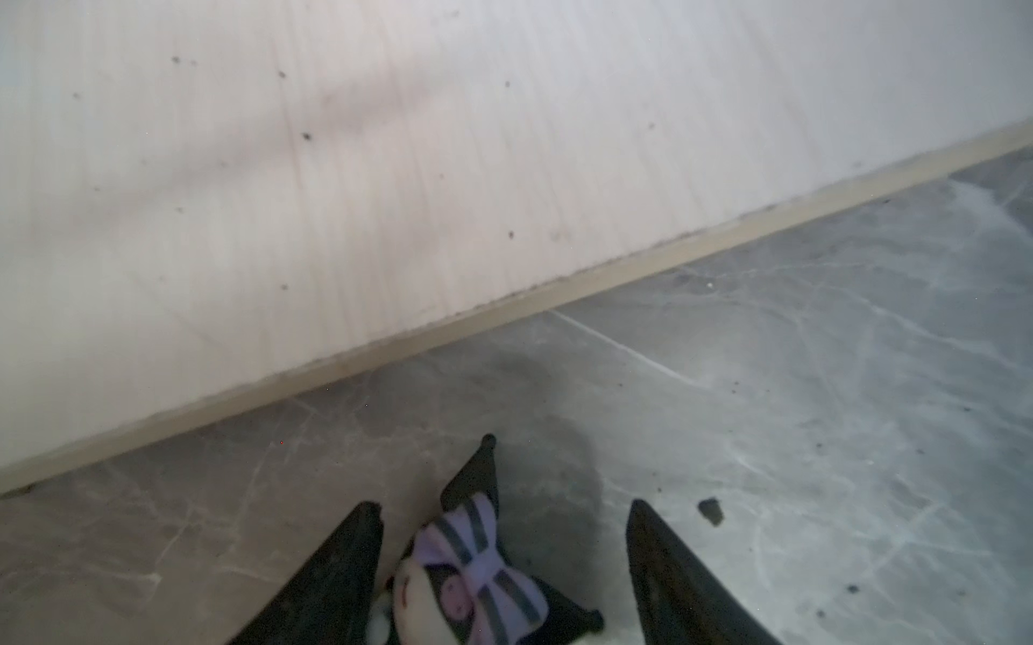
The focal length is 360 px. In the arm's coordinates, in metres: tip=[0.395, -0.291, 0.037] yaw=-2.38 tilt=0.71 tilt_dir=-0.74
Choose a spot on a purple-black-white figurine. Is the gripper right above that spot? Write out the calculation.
Purple-black-white figurine: at (475, 581)
Where the gripper would land: (500, 525)
Gap right in the image ≈ -0.005 m
Gap up in the image ≈ -0.007 m
Image right, in the arm's axes = (cos(yaw), sin(yaw)) = (cos(-2.38), sin(-2.38)) = (-0.724, -0.690)
Image up, in the arm's axes = (-sin(yaw), cos(yaw)) = (0.690, -0.724)
Move = gap right × image right + gap up × image up = -0.005 × (-0.724, -0.690) + (-0.007) × (0.690, -0.724) = (-0.001, 0.009) m
New position = tip + move = (0.395, -0.291) + (-0.001, 0.009) = (0.394, -0.282) m
Distance to move = √((-0.001)² + 0.009²) = 0.009 m
Lined up (within 0.02 m)? 0.009 < 0.02, so yes
